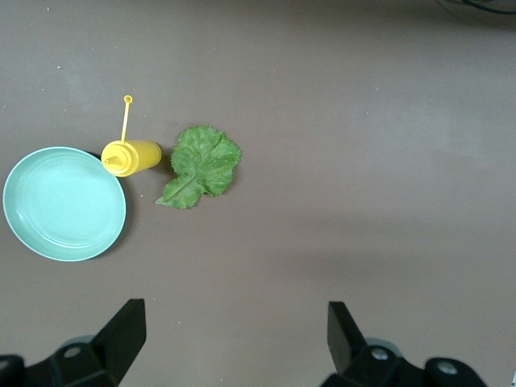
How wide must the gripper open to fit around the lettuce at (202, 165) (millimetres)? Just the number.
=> 108
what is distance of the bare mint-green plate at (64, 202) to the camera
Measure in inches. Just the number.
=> 21.2
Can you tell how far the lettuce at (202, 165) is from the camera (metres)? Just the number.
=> 0.538
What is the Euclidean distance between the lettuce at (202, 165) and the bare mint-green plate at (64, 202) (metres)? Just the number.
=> 0.249
